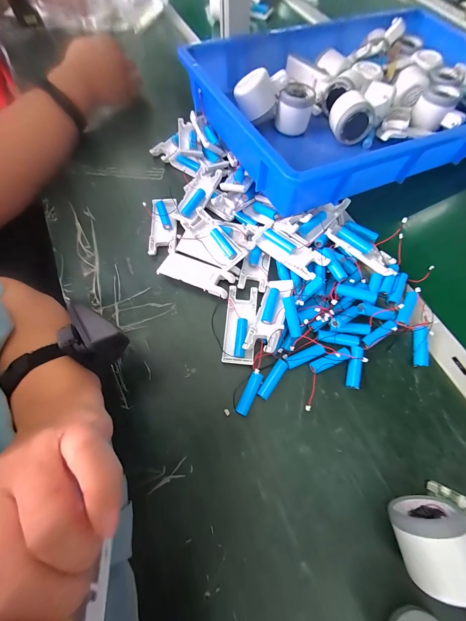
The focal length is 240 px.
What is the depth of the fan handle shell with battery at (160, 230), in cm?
37.5
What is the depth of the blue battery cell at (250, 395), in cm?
28.3
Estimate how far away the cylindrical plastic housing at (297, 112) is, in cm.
40.8
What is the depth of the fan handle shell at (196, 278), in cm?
33.7
